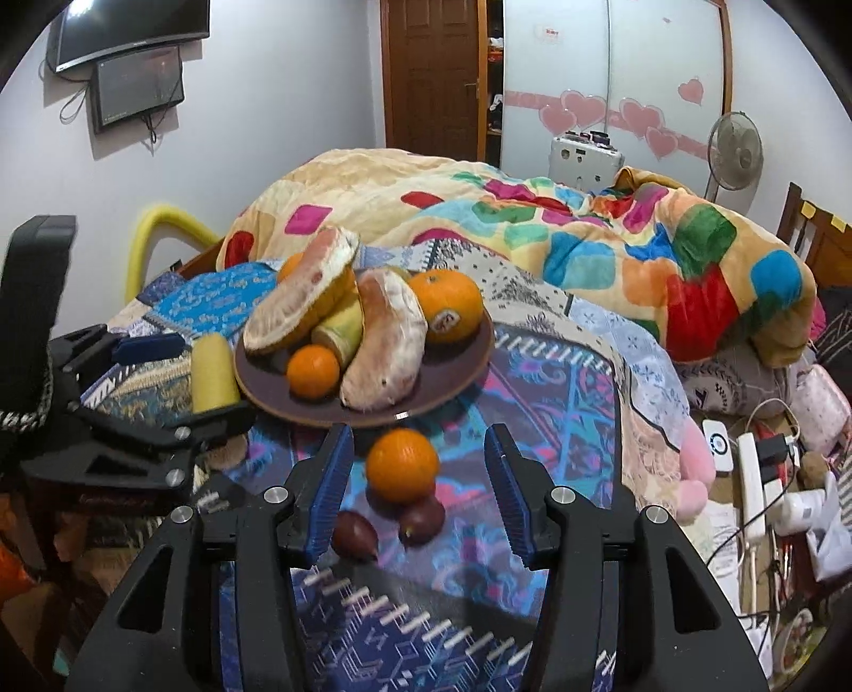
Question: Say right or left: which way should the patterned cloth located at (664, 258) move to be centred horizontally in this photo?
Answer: Left

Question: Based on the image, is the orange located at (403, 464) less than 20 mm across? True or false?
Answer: False

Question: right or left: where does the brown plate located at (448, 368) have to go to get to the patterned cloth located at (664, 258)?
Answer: Right

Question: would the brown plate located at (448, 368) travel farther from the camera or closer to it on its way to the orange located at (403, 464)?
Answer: Closer

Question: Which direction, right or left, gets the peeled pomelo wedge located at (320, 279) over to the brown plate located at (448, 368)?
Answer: Right

